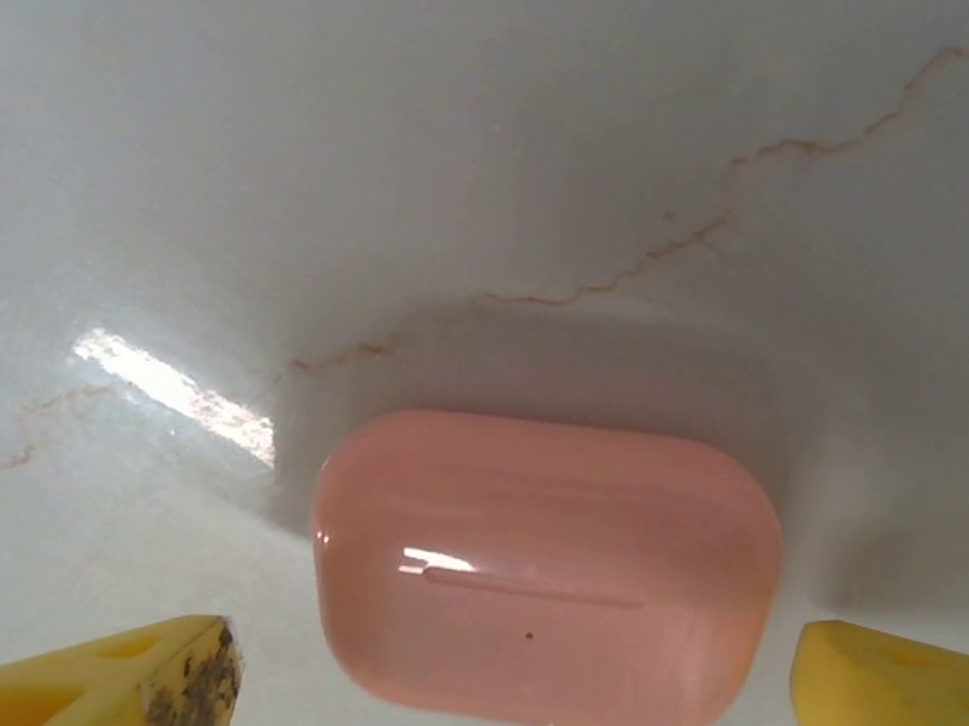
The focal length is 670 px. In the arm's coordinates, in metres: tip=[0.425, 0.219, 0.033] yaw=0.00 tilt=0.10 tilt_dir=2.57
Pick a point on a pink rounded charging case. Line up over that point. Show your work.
Pink rounded charging case: at (546, 571)
Where the gripper would land: (514, 649)
Error right in the image ≈ 0.004 m
Error up in the image ≈ 0.018 m
Image right, in the arm's axes = (cos(yaw), sin(yaw)) = (cos(0.00), sin(0.00)) = (1.000, 0.000)
Image up, in the arm's axes = (-sin(yaw), cos(yaw)) = (0.000, 1.000)
Move = error right · image right + error up · image up = 0.004 · (1.000, 0.000) + 0.018 · (0.000, 1.000) = (0.004, 0.018) m
New position = tip + move = (0.425, 0.219) + (0.004, 0.018) = (0.429, 0.237) m
Length of the move = √(0.004² + 0.018²) = 0.018 m
Lined up before the move (within 0.02 m)? 0.018 < 0.02, so yes
